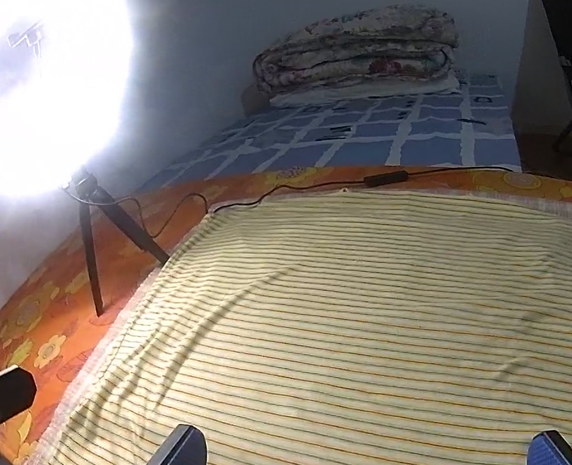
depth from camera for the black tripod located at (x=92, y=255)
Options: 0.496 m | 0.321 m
0.496 m

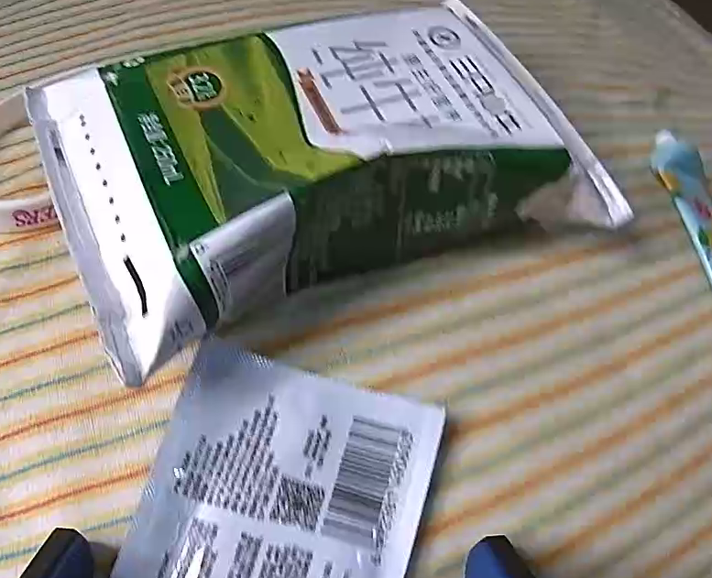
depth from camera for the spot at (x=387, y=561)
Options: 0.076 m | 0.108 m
0.108 m

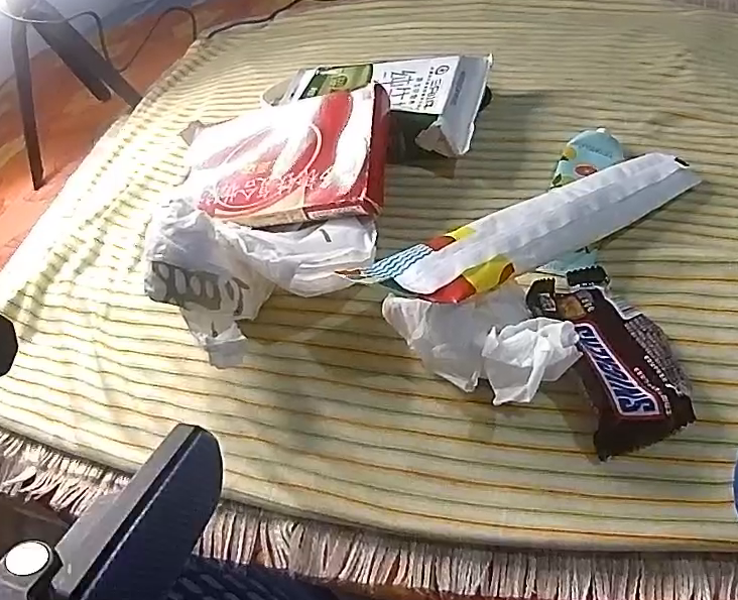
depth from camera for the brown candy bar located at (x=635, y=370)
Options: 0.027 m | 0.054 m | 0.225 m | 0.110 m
0.225 m

